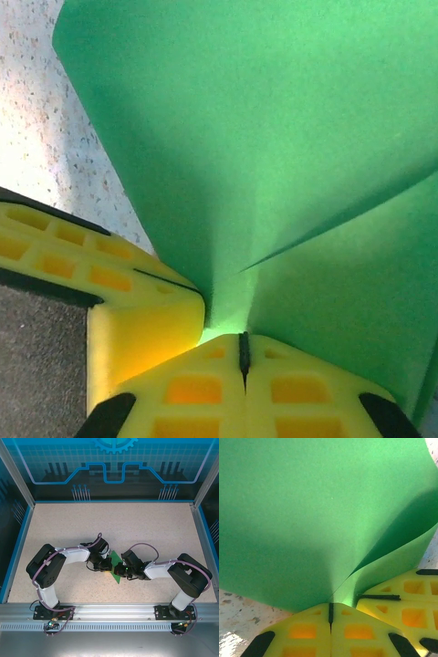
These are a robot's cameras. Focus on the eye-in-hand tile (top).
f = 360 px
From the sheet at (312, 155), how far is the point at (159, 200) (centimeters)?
roughly 5.4 centimeters
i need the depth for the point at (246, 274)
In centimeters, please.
roughly 9.2 centimeters
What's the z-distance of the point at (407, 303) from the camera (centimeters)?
roughly 6.4 centimeters
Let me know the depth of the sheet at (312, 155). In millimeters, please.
roughly 74 millimeters
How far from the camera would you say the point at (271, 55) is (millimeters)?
roughly 78 millimeters
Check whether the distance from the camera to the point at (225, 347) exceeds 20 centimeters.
no
